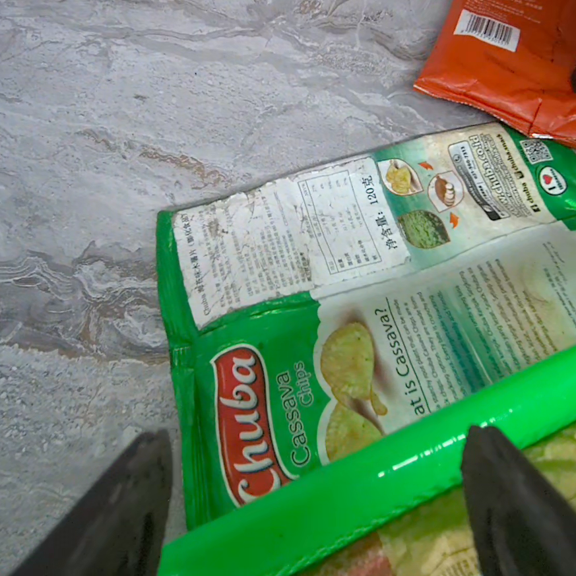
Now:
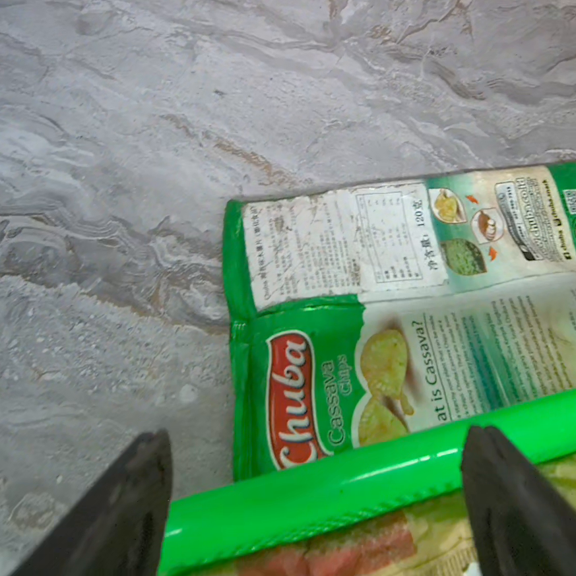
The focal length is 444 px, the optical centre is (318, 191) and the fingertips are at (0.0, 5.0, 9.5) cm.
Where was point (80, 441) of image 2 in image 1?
[10, 515]
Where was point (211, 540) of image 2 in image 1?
out of view
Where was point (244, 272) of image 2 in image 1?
[180, 289]
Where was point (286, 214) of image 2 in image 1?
[220, 216]
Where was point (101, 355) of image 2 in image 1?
[28, 411]
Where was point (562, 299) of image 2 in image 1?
[534, 255]
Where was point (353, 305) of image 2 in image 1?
[306, 303]
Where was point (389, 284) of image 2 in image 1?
[344, 273]
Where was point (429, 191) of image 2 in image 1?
[378, 164]
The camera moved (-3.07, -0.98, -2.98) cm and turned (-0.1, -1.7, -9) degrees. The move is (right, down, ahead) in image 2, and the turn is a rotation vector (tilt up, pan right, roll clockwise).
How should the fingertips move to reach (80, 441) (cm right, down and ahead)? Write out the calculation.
Same point in image 1: (10, 515)
Lens distortion: small
With the camera's turn undone = (10, 515) rotated by (0.1, 1.7, 9) degrees = (-16, 457)
Shift in x = -16 - 80 = -96 px
Pixels from centre = -16 - 318 = -334 px
Depth = (focal length * move right - pixels from centre * move ahead) / shift = (444 * (-3.07) - (-334) * (-2.98)) / (-96) = (-1363.08 - 995.32) / (-96) = -2358.4 / (-96) = 24.6 cm
Right of the camera ~ -13.1 cm
Down from the camera ~ 13.0 cm
Offset = (right, down, depth) - fingertips = (-13.1, 13.0, 24.6) - (0.0, 5.0, 9.5) = (-13.1, 8.0, 15.1) cm
Would the fingertips close on that exact spot? no
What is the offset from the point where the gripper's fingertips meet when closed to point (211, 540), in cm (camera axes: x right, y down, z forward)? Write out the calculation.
Same point in image 1: out of view, so can't triangulate
Estimated depth ~ 16.2 cm
Right of the camera ~ -3.9 cm
Down from the camera ~ 12.0 cm
Offset = (right, down, depth) - fingertips = (-3.9, 12.0, 16.2) - (0.0, 5.0, 9.5) = (-3.9, 7.0, 6.7) cm
Would the fingertips close on that exact spot? no
